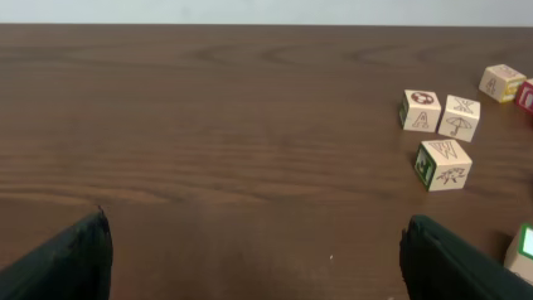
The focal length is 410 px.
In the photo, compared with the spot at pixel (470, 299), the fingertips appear higher.
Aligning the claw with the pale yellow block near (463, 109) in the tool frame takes 19cm to the right and 11cm down.
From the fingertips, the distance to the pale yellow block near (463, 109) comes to 34cm.
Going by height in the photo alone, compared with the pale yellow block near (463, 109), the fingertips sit lower.
